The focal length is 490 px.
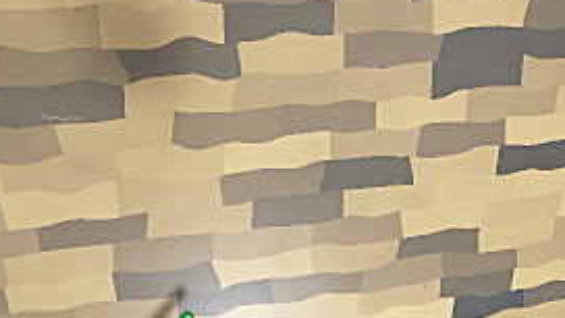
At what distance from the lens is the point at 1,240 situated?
18.6cm

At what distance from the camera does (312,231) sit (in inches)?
8.54

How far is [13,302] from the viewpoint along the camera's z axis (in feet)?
0.628

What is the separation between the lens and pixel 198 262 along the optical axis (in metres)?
0.207
